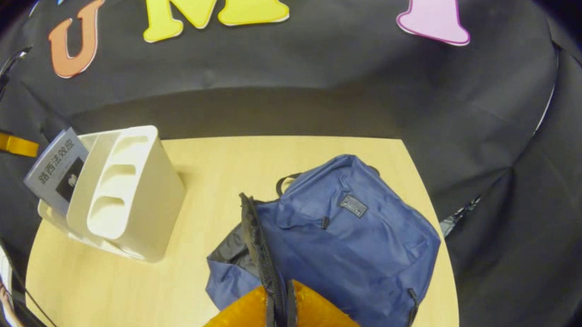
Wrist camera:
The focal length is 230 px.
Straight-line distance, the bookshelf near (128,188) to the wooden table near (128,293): 24.4 centimetres.
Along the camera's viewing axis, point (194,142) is 63.1 centimetres out.
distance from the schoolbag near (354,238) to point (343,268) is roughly 6.2 centimetres
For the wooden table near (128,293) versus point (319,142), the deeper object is point (319,142).
